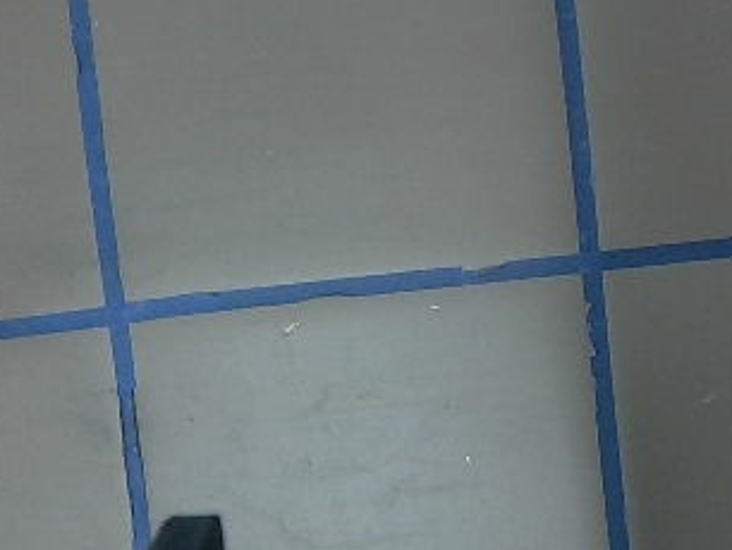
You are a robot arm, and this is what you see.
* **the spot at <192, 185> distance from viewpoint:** 56.9 centimetres
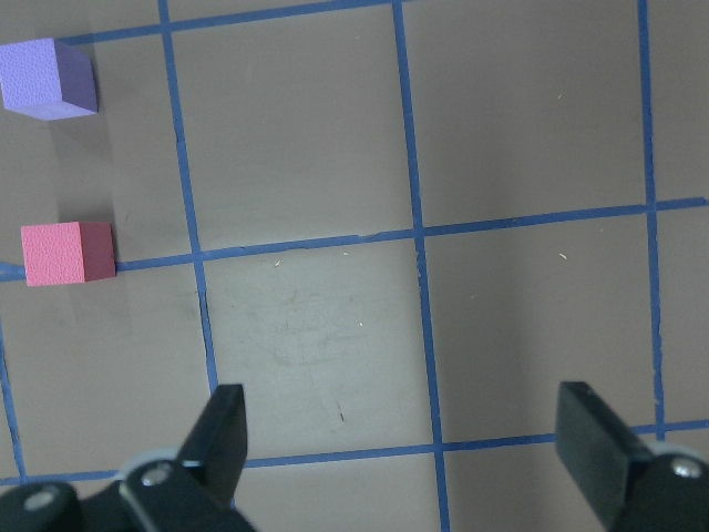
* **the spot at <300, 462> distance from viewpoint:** 57.8 centimetres
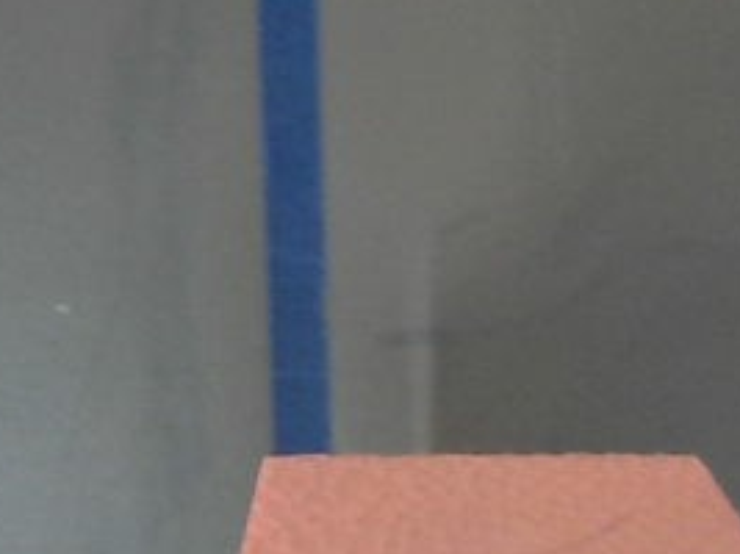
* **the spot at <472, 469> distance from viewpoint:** 16.9 centimetres
